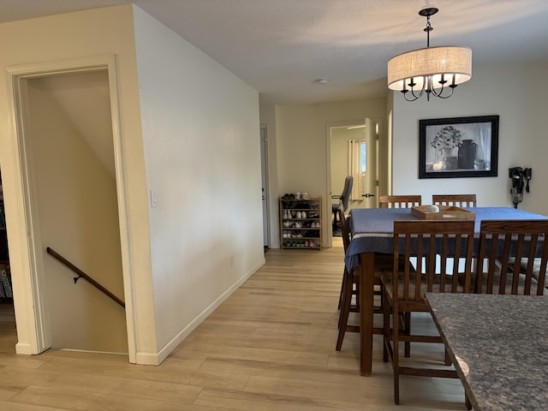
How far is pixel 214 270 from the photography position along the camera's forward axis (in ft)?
11.2

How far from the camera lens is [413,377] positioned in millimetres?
2189

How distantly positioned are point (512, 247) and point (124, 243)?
7.62 feet

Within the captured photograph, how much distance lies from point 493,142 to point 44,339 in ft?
15.4

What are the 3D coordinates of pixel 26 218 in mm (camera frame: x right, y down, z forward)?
(-1749, 94, 2529)

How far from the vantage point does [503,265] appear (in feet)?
6.02

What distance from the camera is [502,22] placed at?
2.75 meters

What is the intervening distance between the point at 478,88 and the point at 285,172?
3.02m

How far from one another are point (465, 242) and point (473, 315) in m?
1.25

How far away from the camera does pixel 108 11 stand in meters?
2.26

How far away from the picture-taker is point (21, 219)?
2.53 metres

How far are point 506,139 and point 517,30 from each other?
1410 mm

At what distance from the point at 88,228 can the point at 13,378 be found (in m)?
1.19

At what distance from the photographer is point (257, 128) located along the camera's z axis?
4738mm

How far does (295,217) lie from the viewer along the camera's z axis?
19.5 ft

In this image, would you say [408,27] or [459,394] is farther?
[408,27]

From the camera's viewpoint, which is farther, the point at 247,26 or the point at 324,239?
the point at 324,239

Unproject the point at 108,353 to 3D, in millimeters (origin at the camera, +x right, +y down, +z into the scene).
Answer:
(-1219, 1086, 2637)

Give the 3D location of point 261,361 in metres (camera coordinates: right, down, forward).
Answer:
(-0.08, 1.05, 2.42)

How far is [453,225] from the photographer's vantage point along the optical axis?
1.83 metres

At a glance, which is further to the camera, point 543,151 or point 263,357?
point 543,151

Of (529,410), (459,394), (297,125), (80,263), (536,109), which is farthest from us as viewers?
(297,125)

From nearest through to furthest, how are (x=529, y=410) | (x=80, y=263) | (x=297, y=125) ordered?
1. (x=529, y=410)
2. (x=80, y=263)
3. (x=297, y=125)
